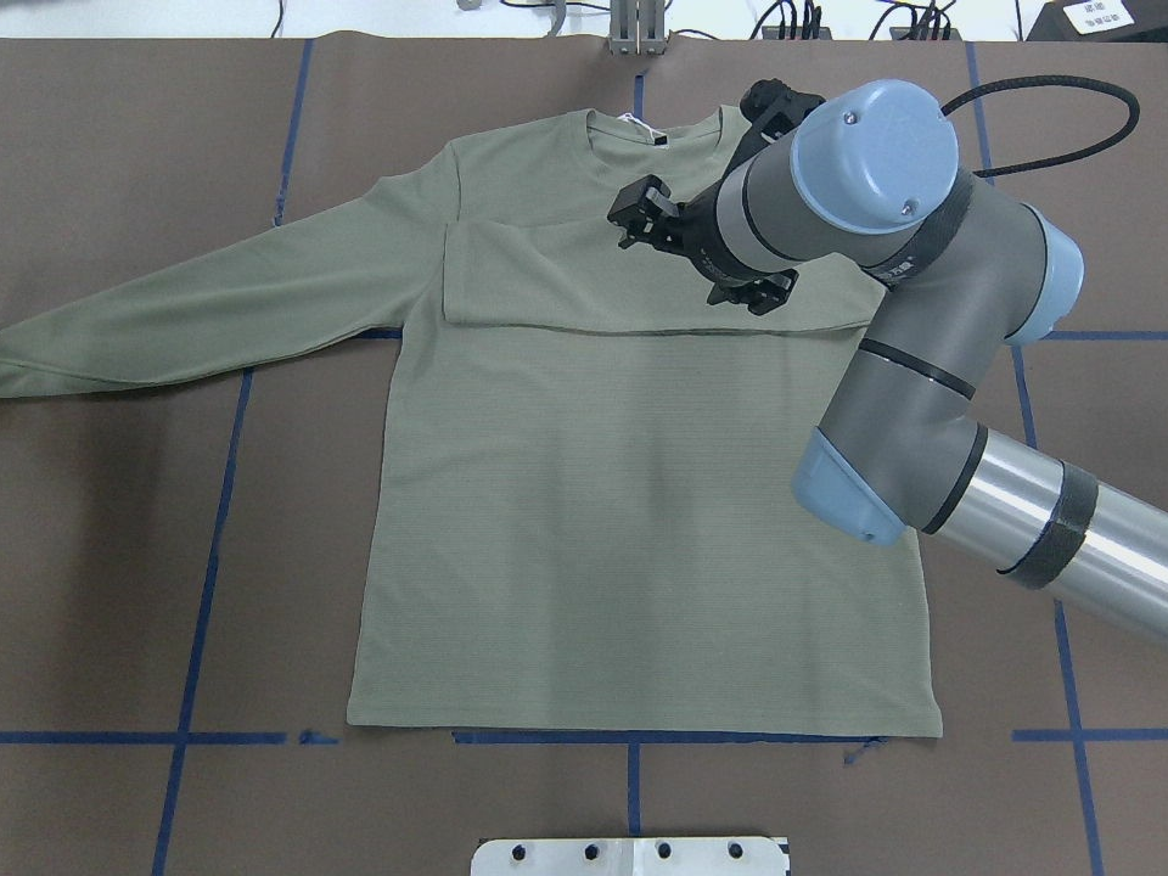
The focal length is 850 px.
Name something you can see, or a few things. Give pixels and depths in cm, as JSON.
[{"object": "aluminium frame post", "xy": [636, 27], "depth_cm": 99.1}]
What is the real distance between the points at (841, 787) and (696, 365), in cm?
42.5
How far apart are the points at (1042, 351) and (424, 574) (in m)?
0.669
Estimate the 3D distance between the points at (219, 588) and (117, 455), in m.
0.186
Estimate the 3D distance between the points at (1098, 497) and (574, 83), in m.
0.785
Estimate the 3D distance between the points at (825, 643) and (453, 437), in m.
0.412
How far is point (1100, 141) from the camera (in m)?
0.997
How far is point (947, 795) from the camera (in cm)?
74.2
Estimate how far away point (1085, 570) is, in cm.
48.2
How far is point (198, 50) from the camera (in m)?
1.027
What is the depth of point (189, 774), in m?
0.739
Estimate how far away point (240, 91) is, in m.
1.009
